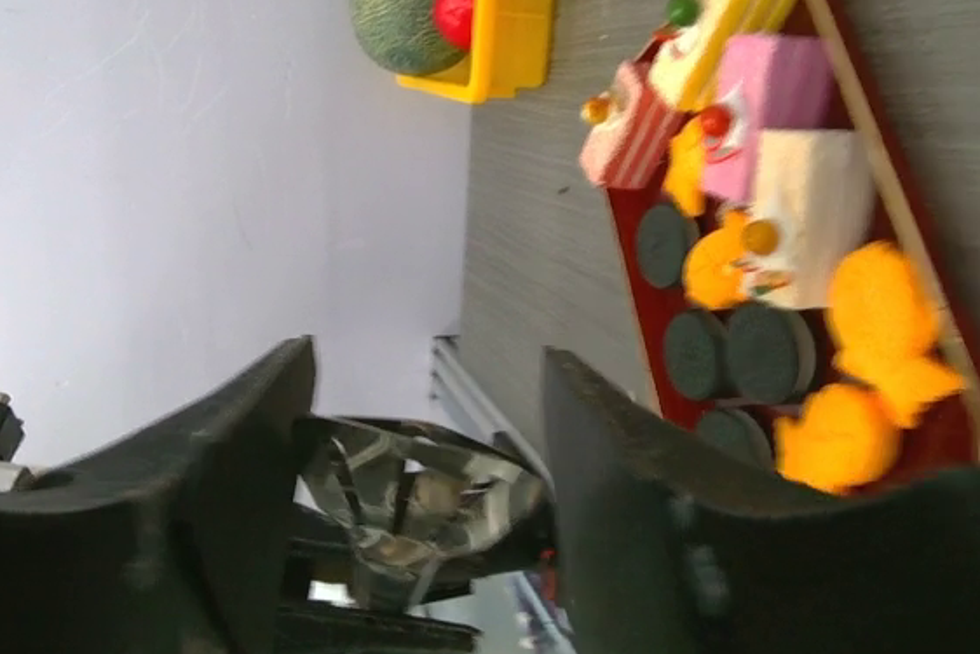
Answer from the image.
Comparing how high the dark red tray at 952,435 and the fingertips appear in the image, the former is lower.
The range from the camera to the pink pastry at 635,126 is 13.8 inches.
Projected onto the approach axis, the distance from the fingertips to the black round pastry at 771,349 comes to 3.1 inches.
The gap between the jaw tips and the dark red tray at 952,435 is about 7.4 inches.
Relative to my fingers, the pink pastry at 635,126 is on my right.
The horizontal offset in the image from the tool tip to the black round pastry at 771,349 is 5.6 inches right.
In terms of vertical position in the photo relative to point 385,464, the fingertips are further up.
